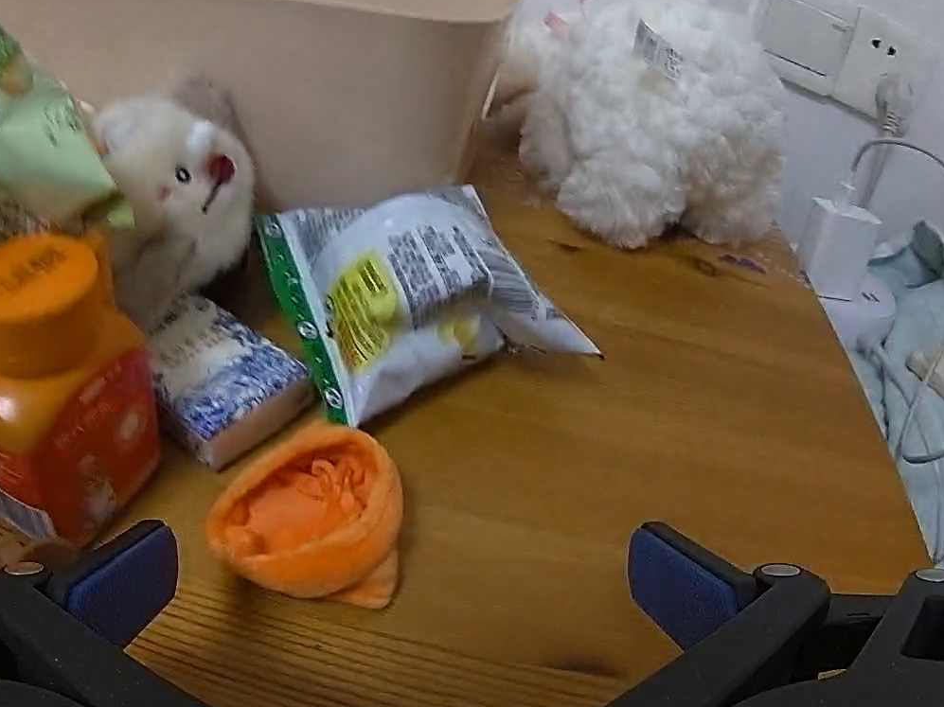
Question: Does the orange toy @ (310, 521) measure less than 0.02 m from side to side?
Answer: No

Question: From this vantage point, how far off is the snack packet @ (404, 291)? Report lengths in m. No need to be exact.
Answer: 0.23 m

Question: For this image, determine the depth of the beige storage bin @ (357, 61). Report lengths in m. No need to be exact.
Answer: 0.25 m

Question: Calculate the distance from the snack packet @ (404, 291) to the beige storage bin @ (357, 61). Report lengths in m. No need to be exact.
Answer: 0.10 m

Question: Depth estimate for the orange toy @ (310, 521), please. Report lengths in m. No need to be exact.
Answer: 0.19 m

